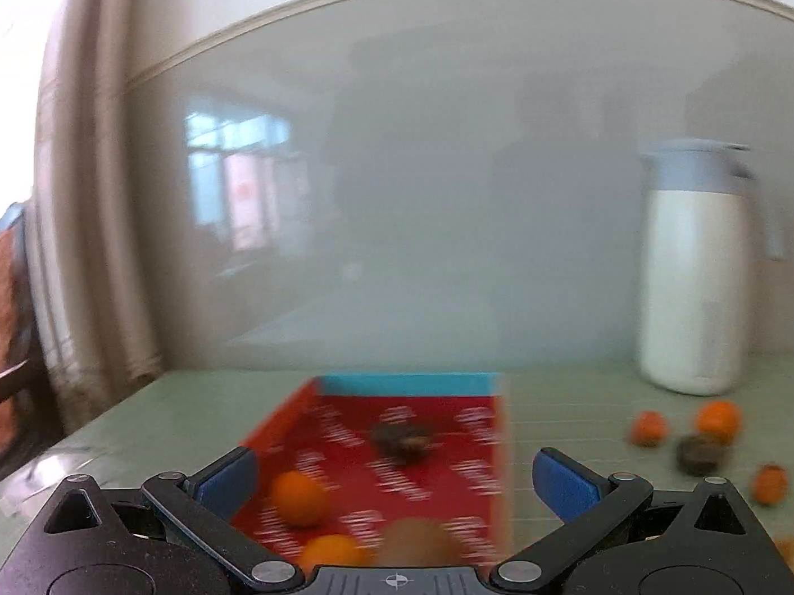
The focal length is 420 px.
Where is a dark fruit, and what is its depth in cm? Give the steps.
Position in the image: (402, 440)
Edges: (371, 443), (432, 443)
Size in the image = 432 − 371 = 61 px
Real size ≈ 4.9 cm
Distance from the camera = focal length × real size ÷ size in the image = 420 × 4.9 ÷ 61 = 33.7 cm
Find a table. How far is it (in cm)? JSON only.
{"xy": [594, 405], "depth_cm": 38.1}
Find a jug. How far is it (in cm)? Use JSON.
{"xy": [693, 276], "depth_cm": 33.1}
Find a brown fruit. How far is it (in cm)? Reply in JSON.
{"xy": [417, 540], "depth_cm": 18.6}
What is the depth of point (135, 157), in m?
0.584
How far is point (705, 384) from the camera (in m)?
0.346
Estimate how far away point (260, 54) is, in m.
0.487
